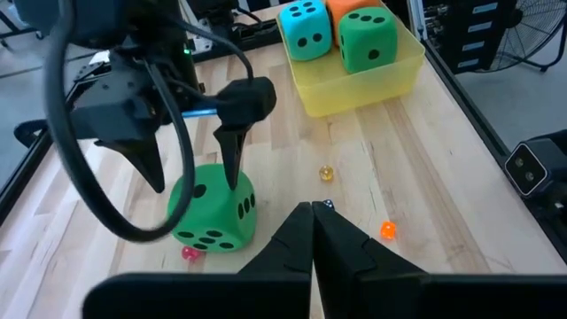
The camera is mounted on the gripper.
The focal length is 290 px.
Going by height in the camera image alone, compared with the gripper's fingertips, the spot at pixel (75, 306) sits lower.
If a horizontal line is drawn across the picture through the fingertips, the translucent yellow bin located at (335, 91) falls above it.
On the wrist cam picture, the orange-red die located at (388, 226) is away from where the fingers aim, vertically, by 115 mm down.
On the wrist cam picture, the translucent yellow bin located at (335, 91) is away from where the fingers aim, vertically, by 10 mm up.
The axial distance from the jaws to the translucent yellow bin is 329 mm.
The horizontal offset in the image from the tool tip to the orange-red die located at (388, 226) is 100 mm right.
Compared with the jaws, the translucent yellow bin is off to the right.
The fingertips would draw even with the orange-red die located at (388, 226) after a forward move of 171 mm.
